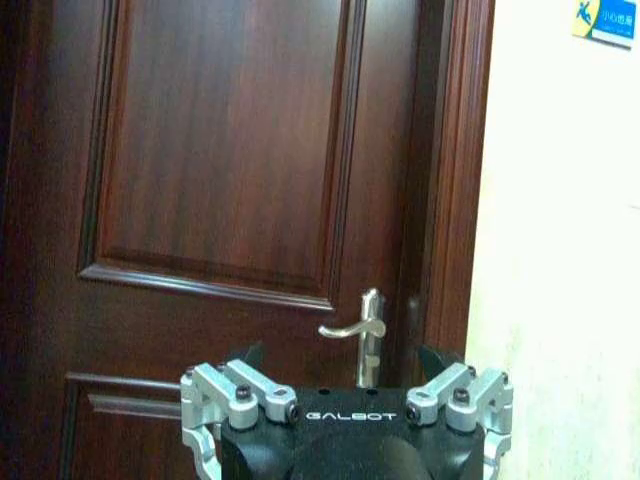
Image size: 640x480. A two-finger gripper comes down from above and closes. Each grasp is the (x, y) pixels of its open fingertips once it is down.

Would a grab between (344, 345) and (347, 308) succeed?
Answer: Yes

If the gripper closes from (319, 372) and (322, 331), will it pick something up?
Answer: No

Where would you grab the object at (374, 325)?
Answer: [[349, 340], [350, 312]]

